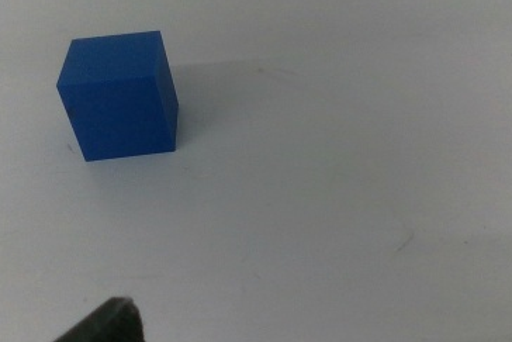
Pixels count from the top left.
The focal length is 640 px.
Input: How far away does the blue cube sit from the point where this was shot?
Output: 0.341 m.
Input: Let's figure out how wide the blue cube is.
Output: 0.064 m.
